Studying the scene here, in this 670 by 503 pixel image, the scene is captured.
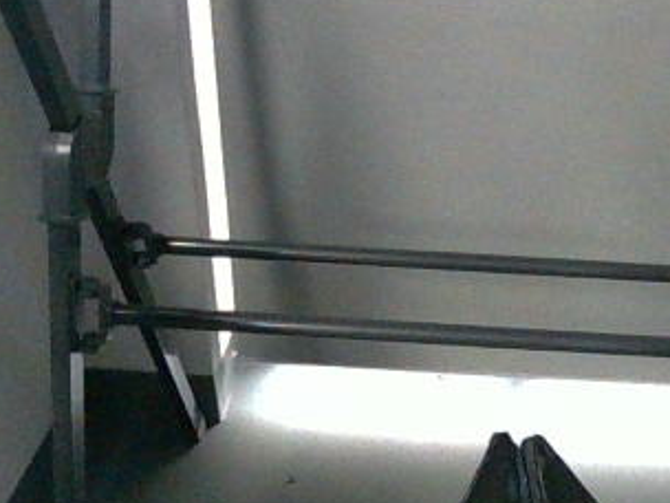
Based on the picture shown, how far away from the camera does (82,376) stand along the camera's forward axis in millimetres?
1013

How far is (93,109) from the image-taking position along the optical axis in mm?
993

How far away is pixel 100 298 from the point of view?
992mm

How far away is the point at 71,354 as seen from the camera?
0.986 m

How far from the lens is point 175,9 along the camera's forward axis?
124.4 cm

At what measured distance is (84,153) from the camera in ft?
3.202

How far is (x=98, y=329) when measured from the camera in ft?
3.298
